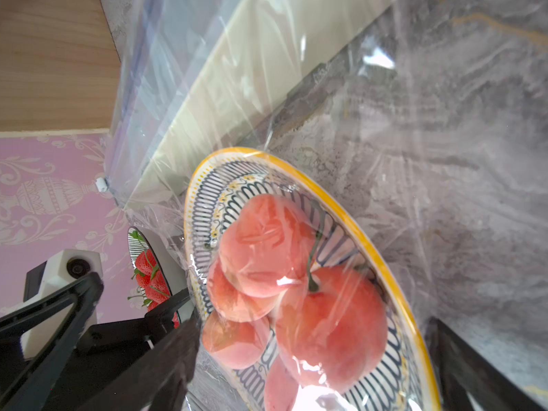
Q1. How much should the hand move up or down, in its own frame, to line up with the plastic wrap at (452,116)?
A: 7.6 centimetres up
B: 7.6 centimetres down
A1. A: 7.6 centimetres up

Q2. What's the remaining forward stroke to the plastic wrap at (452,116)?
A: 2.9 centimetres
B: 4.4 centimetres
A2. A: 2.9 centimetres

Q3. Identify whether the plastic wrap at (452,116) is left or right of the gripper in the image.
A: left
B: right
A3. B: right

